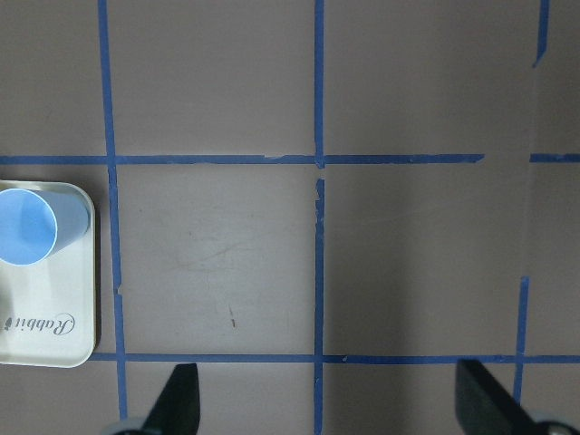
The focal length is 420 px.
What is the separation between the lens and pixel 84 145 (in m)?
0.49

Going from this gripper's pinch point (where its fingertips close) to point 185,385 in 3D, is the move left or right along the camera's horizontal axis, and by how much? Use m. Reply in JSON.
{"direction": "left", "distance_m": 0.046}

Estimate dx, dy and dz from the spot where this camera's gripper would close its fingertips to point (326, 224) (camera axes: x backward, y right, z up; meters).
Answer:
(-0.330, 0.027, 0.052)

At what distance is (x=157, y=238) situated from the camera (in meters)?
0.50

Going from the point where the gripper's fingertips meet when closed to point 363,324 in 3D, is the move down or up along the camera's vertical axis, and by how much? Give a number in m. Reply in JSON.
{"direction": "down", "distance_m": 0.069}

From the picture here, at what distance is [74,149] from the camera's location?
487 millimetres

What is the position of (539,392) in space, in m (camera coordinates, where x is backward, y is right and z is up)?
(-0.509, 0.300, -0.211)

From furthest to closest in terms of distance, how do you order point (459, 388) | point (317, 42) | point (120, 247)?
point (120, 247) > point (317, 42) > point (459, 388)

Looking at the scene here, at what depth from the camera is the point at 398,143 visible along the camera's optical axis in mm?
477

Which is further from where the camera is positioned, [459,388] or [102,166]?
[102,166]

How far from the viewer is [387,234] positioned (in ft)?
1.61

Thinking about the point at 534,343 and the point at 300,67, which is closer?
the point at 300,67

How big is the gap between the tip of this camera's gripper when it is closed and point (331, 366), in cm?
37.3

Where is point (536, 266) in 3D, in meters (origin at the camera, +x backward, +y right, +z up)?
(-0.490, 0.285, -0.056)

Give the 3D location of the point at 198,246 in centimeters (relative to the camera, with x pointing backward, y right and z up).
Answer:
(-49.7, -11.2, -3.2)

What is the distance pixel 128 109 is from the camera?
480 mm

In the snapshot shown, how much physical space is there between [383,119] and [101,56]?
32.6 centimetres

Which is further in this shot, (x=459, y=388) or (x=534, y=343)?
(x=534, y=343)

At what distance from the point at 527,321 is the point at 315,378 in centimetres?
26.2

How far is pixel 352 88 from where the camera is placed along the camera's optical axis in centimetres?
47.1

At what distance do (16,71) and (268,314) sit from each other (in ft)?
1.32

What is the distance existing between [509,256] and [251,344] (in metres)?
0.32

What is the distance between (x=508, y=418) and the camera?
0.362ft

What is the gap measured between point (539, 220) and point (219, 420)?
17.79 inches

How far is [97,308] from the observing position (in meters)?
0.51

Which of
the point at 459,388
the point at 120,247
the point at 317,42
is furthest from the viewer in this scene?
the point at 120,247

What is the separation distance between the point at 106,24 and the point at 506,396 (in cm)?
51.6
